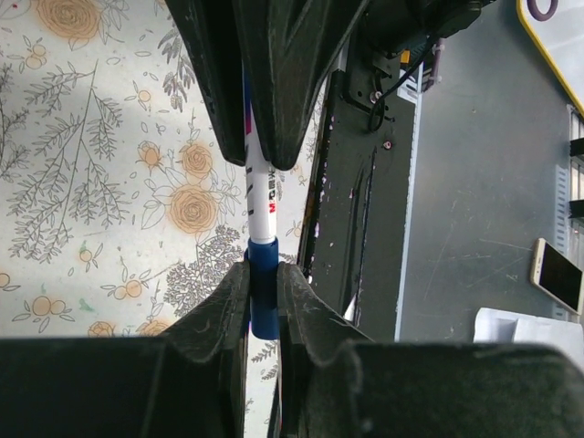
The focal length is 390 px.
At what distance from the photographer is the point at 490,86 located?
58.0 cm

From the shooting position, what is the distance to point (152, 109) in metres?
0.310

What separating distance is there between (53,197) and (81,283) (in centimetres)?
6.3

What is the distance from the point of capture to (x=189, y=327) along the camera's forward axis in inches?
3.15

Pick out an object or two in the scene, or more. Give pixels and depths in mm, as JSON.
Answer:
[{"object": "pen", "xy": [259, 195], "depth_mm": 129}]

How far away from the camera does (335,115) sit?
16.17 inches

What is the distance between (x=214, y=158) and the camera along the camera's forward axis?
1.102 feet

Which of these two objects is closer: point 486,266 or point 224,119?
point 224,119

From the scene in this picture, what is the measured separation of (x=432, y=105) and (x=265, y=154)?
0.443 metres

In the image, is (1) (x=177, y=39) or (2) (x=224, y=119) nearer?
(2) (x=224, y=119)

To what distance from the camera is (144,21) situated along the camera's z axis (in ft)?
1.028

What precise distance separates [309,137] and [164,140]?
14.6 centimetres

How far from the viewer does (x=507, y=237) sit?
1.868 feet

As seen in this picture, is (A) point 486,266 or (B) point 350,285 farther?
(A) point 486,266

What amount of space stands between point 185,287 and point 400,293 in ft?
0.798

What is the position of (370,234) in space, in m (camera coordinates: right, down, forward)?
(0.082, 0.017, 0.422)

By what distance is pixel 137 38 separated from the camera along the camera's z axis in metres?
0.308

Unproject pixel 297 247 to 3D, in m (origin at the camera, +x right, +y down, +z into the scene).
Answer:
(0.004, 0.027, 0.373)
